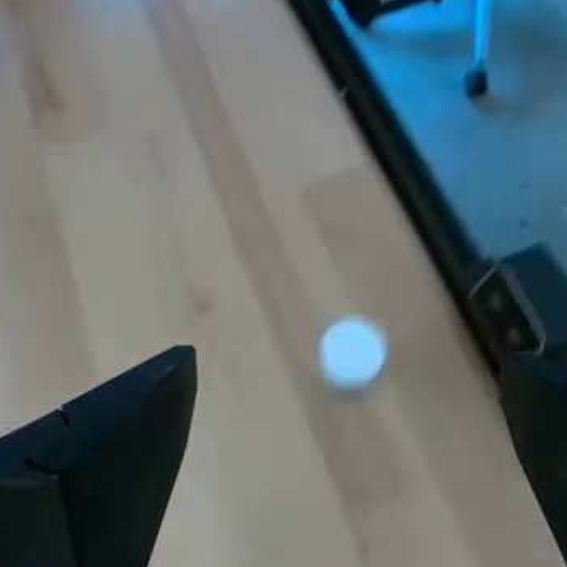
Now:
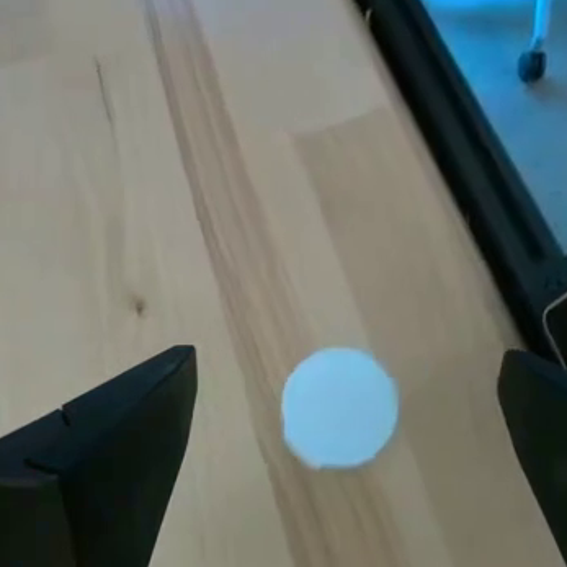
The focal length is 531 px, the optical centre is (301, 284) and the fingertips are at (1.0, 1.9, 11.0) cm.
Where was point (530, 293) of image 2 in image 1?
[461, 284]
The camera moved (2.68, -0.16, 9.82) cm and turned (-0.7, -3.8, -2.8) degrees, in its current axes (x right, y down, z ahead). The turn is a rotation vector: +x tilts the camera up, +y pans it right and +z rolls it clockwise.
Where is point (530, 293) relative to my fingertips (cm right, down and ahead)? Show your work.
In image 1: (461, 284)
Lens distortion: small
Without the rotation = (461, 284) rotated by (0.7, 3.8, 2.8) degrees = (500, 286)
Parallax in x = 500 - 530 = -30 px
Pixels from centre = 500 - 301 = 199 px
Depth = (focal length × move right - pixels from centre × move ahead) / parallax = (531 × 2.68 - 199 × 9.82) / (-30) = (1423.08 - 1954.18) / (-30) = -531.1 / (-30) = 17.7 cm
Right of the camera = (x - centre x) × depth / focal length = (530 - 301) × 17.7 / 531 = 7.6 cm
Down from the camera = (y - centre y) × depth / focal length = (293 - 284) × 17.7 / 531 = 0.3 cm
From the fingertips = (right, down, depth) - fingertips = (7.6, 0.3, 17.7) - (1.0, 1.9, 11.0) = (6.6, -1.6, 6.7) cm
Between the fingers? no
